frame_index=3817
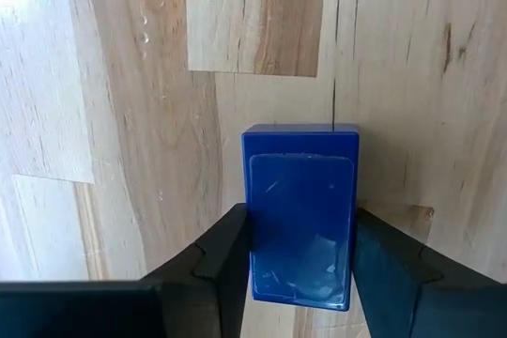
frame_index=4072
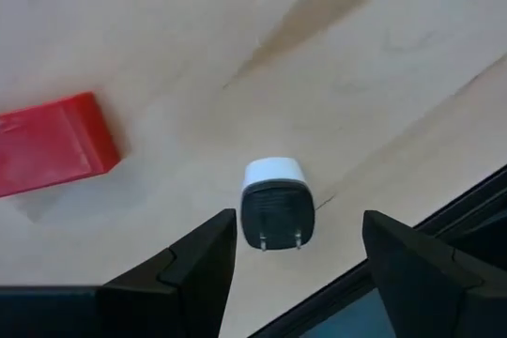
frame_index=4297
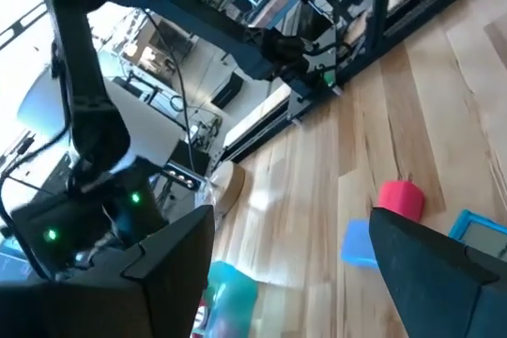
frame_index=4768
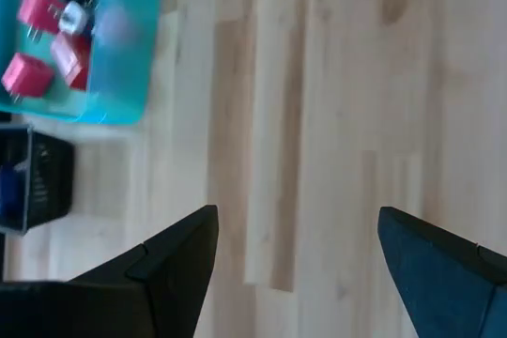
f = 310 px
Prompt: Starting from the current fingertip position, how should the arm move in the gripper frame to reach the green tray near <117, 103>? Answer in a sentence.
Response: Travel 15.0 cm to the left, 1.9 cm up and 18.4 cm forward.

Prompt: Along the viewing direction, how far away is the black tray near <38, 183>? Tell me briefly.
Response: Roughly 30.9 cm.

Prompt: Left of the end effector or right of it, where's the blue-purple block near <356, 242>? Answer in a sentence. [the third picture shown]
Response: I'm going with right.

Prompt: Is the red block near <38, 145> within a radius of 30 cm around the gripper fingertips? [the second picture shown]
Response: yes

